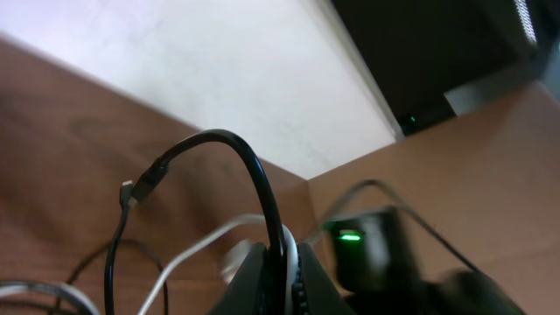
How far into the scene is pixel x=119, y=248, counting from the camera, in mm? 408 millimetres.
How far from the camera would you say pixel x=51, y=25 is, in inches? 15.4 inches.
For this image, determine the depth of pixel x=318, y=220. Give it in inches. 41.1 inches.
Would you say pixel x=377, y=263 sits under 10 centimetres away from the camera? No.
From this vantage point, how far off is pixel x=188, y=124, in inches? 25.5 inches.
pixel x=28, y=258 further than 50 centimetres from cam No.
